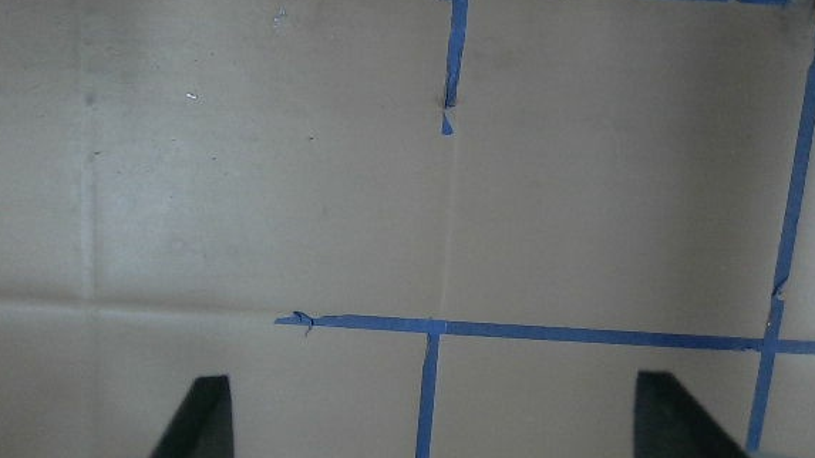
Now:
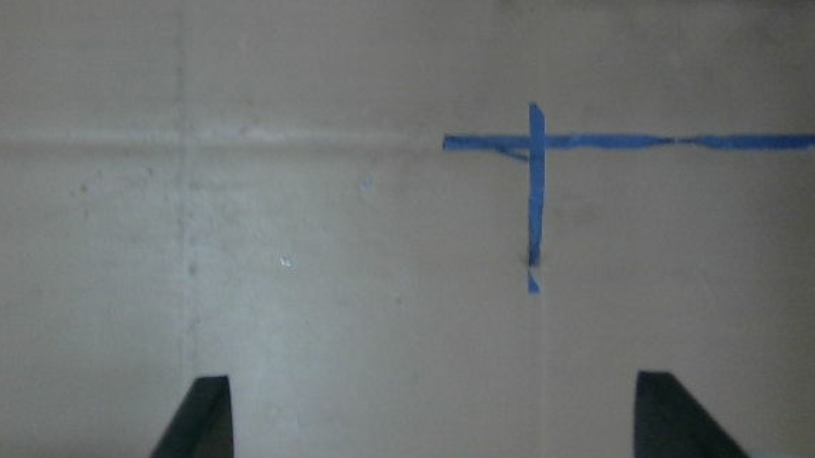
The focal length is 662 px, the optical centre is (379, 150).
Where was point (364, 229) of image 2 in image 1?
[277, 65]
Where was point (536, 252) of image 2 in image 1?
[453, 94]
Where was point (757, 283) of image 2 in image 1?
[662, 133]
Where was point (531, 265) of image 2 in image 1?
[446, 107]
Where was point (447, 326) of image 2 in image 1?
[358, 167]
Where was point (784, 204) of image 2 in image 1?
[698, 56]
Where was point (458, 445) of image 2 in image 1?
[364, 281]
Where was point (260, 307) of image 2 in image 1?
[165, 143]
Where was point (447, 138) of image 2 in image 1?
out of view
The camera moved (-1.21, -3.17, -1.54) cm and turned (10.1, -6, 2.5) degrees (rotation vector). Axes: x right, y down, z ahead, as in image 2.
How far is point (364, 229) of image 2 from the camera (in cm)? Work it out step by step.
Match in image 1: (277, 65)
Lens distortion: small
Corrected for the turn = (277, 65) rotated by (-10.1, 6, -2.5) degrees = (347, 185)
Shift in y = 185 - 229 = -44 px
Pixels from centre = 185 - 150 = 35 px
Depth = (focal length * move down - pixels from centre * move ahead) / shift = (662 * (-3.17) - 35 * (-1.54)) / (-44) = (-2098.54 - (-53.9)) / (-44) = -2044.64 / (-44) = 46.5 cm
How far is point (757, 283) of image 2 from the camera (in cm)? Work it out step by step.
Match in image 1: (662, 133)
Lens distortion: small
Corrected for the turn = (662, 133) rotated by (-10.1, 6, -2.5) degrees = (753, 238)
Shift in y = 238 - 283 = -45 px
Pixels from centre = 238 - 150 = 88 px
Depth = (focal length * move down - pixels from centre * move ahead) / shift = (662 * (-3.17) - 88 * (-1.54)) / (-45) = (-2098.54 - (-135.52)) / (-45) = -1963.02 / (-45) = 43.6 cm
